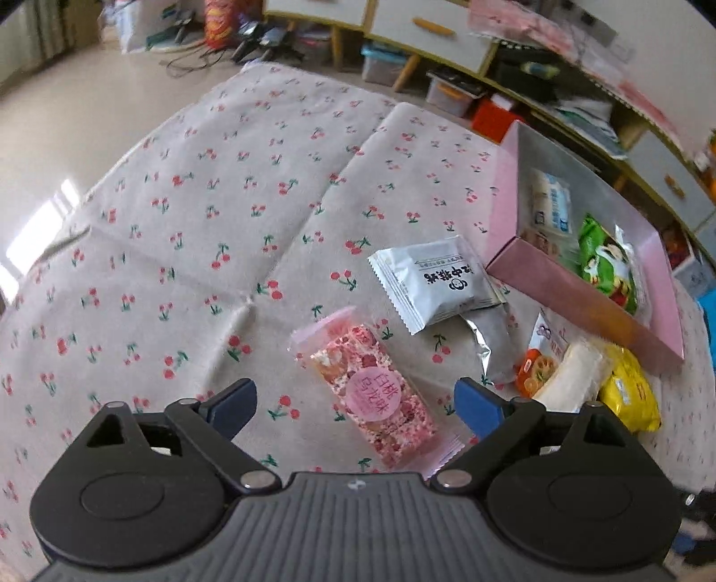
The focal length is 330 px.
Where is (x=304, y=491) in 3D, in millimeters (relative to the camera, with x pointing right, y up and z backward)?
(-10, -36, -56)

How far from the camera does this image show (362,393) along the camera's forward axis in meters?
0.152

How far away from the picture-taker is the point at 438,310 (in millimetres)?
189

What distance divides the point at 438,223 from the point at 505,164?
10.8cm

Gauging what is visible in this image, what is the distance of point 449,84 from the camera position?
827mm

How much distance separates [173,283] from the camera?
0.599 ft

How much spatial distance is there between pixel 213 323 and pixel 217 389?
3.8 cm

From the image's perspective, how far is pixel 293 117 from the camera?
0.278m

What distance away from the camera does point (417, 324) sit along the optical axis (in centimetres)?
18.7

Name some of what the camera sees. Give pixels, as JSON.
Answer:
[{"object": "pale glossy floor", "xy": [67, 117]}]

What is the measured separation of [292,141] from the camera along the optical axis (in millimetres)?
259

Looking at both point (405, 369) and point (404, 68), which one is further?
point (404, 68)

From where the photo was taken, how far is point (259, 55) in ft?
2.928

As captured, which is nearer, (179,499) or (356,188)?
(179,499)

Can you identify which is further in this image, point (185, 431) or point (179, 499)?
point (185, 431)

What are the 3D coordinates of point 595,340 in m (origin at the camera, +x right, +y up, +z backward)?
(0.192, -0.028, -0.214)

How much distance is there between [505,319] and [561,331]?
69 millimetres

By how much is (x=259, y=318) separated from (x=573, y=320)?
0.235 m
